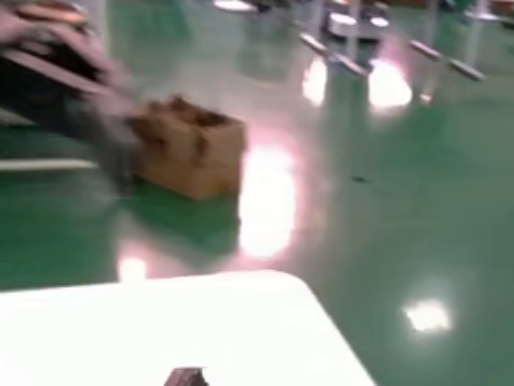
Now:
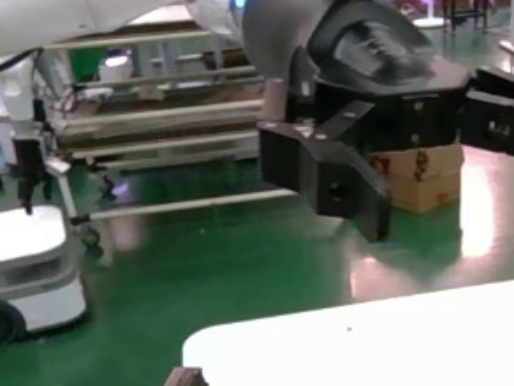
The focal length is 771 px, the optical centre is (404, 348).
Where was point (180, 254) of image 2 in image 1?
out of view
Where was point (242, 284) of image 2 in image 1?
out of view
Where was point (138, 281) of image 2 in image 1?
out of view
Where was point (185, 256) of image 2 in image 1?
out of view
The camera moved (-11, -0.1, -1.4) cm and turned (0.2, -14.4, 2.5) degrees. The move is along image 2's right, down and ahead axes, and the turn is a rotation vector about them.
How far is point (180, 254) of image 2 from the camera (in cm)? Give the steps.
Match in image 1: out of view, so can't triangulate
Depth ≈ 273.6 cm
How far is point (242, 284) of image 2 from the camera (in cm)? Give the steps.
Match in image 1: out of view, so can't triangulate
Depth ≈ 255.0 cm
